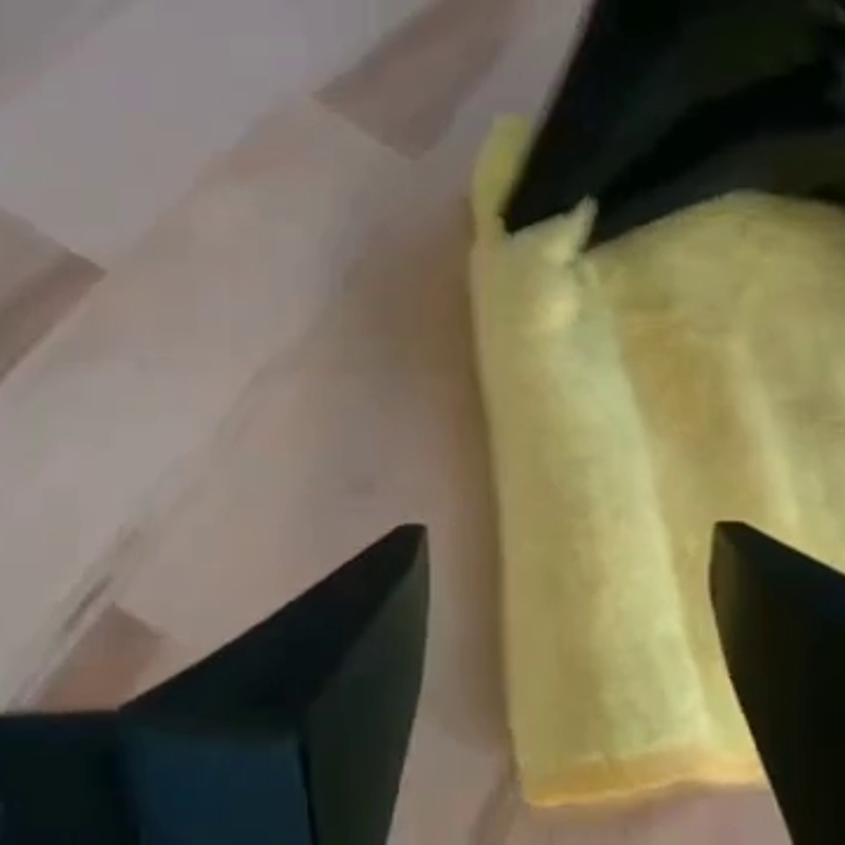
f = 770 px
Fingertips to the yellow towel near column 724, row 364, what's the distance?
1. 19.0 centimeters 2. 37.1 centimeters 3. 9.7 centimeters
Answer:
3
